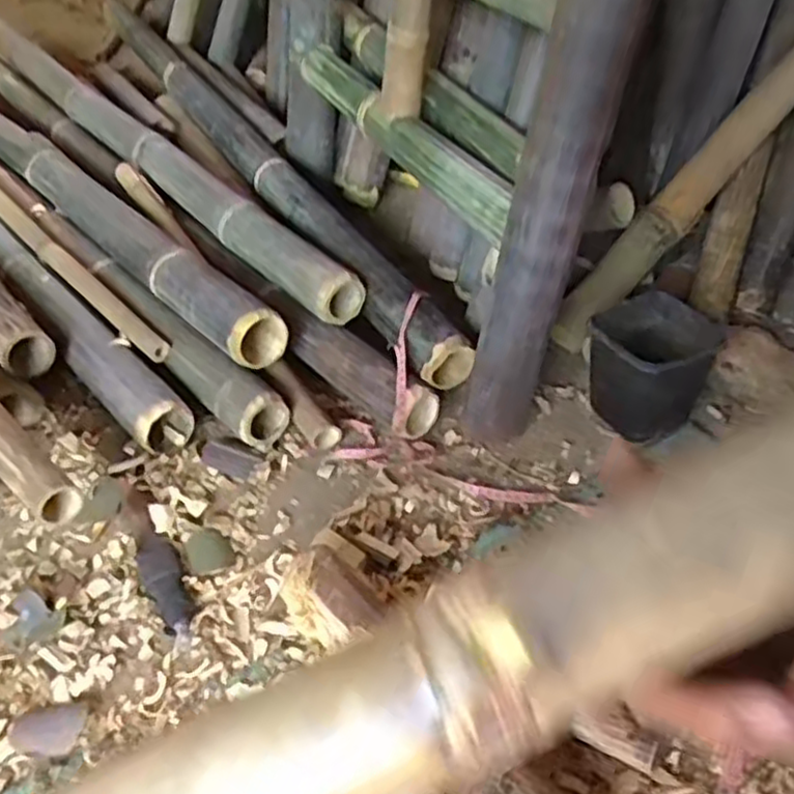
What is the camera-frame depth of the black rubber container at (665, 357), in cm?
85.3
